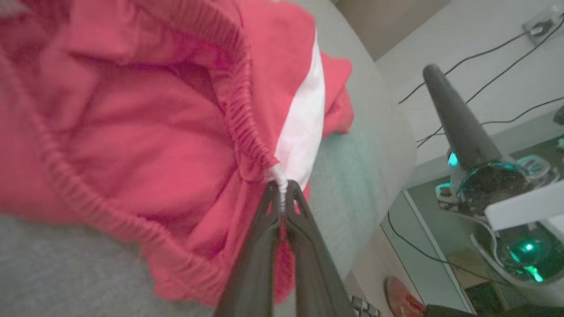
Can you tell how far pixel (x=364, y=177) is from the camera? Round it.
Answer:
11 in
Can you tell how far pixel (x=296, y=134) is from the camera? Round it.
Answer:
5 in
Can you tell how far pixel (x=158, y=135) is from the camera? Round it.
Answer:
4 in
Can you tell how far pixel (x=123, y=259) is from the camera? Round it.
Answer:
4 in
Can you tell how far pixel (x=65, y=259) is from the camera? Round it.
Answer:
3 in
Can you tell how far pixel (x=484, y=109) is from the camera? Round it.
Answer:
30 in
